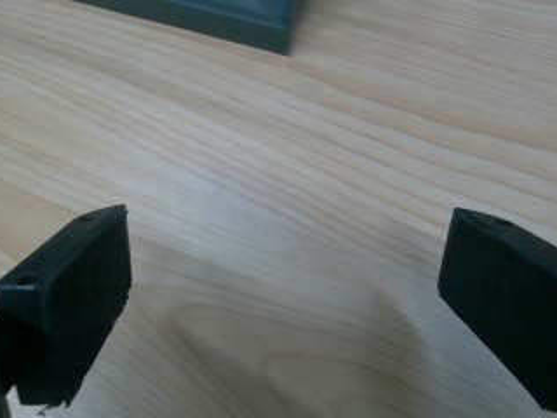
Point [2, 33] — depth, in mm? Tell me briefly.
Approximately 175 mm.

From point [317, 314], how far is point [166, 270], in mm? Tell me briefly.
About 49 mm.

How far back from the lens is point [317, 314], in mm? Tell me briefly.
Looks like 115 mm.

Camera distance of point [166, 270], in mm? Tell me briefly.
Its depth is about 119 mm.

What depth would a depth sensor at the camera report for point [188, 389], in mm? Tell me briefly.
It's 102 mm away.

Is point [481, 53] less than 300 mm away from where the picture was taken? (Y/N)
Y.

